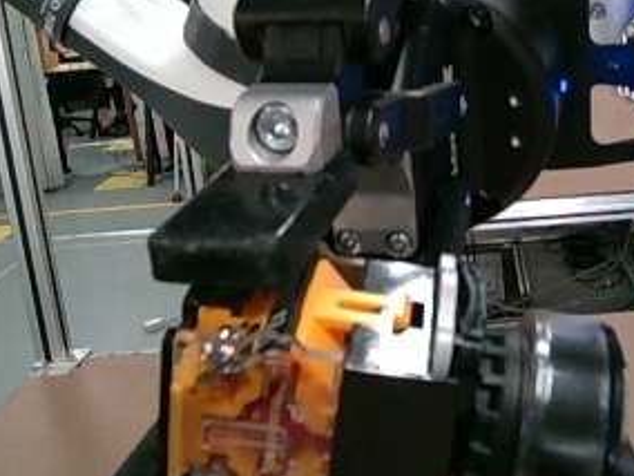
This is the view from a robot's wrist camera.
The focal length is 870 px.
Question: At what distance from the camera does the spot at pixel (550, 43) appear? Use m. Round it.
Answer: 0.23 meters

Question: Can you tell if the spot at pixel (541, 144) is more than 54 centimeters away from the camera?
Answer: no

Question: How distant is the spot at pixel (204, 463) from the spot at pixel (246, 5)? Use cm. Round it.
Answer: 9 centimeters

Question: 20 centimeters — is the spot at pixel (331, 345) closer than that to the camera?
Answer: yes

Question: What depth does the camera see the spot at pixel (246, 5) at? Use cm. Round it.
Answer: 18 centimeters

